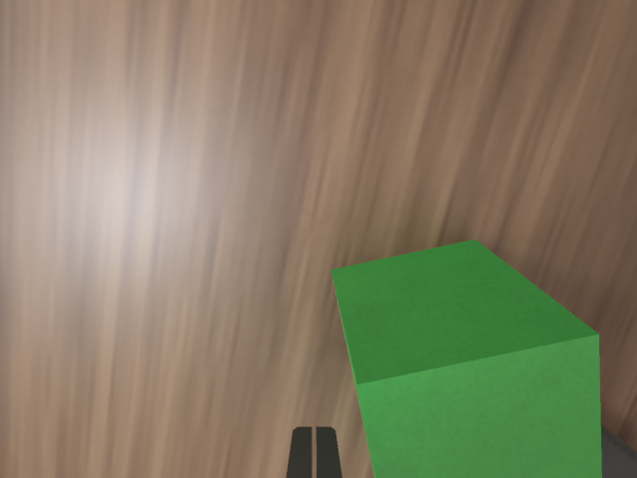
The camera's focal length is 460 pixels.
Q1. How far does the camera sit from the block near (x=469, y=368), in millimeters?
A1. 64 millimeters, roughly.

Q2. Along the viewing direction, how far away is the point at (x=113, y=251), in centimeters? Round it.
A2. The point at (x=113, y=251) sits about 10 centimeters away.

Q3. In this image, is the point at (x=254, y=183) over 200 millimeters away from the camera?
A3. No.

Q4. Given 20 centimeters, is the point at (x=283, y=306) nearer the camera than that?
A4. Yes.

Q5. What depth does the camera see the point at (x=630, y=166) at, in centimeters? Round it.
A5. 10 centimeters or so.

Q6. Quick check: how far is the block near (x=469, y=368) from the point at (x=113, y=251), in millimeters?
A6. Somewhere around 79 millimeters.

